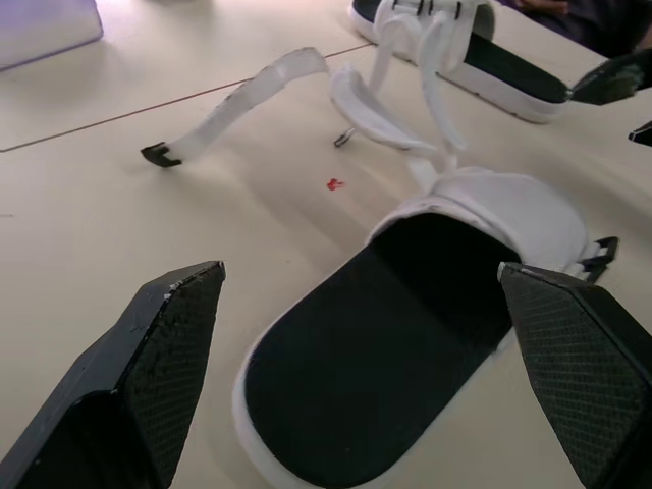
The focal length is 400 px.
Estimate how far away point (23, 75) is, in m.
0.256
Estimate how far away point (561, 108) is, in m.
0.374
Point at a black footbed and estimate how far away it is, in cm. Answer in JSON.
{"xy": [354, 372], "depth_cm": 15.5}
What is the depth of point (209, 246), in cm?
20.4
